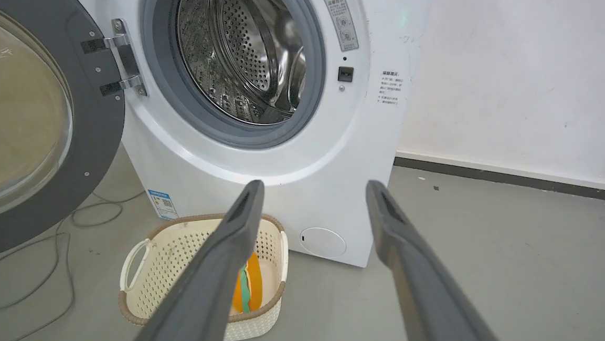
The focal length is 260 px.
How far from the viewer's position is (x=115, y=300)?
23.20 inches

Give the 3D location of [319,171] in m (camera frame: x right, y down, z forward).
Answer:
(0.032, 0.001, 0.483)

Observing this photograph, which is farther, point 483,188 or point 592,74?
point 483,188

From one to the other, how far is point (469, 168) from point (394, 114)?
0.702 m

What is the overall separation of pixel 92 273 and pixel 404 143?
101.7 centimetres

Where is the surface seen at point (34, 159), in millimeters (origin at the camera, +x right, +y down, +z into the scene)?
(-419, -17, 394)

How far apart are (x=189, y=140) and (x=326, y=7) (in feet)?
1.267

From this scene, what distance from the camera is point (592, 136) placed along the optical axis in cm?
72.8

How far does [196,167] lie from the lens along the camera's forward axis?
0.579 metres

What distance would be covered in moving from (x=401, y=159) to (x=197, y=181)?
0.715 meters

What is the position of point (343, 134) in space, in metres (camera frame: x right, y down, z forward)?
(0.071, -0.061, 0.442)

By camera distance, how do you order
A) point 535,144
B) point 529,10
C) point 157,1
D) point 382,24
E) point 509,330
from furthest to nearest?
point 535,144 → point 529,10 → point 509,330 → point 157,1 → point 382,24

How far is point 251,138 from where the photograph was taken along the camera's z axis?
51.2 cm

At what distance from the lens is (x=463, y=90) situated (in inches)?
30.32

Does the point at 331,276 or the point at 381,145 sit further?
the point at 331,276

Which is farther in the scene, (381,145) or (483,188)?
(483,188)

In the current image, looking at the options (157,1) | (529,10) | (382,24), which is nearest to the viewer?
(382,24)

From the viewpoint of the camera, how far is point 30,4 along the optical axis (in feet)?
1.104

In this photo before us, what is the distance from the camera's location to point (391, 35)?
0.325 metres

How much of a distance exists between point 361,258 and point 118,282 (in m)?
0.597

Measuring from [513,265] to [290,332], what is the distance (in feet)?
1.955

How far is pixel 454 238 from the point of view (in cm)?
71.5

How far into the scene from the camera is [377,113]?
0.387 m
